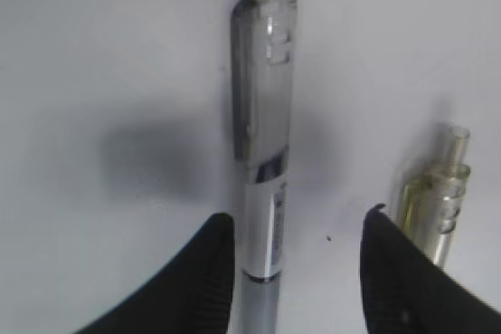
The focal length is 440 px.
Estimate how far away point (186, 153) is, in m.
0.121
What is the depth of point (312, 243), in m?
0.137
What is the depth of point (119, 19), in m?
0.106
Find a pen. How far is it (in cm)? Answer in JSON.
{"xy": [264, 16], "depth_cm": 10.0}
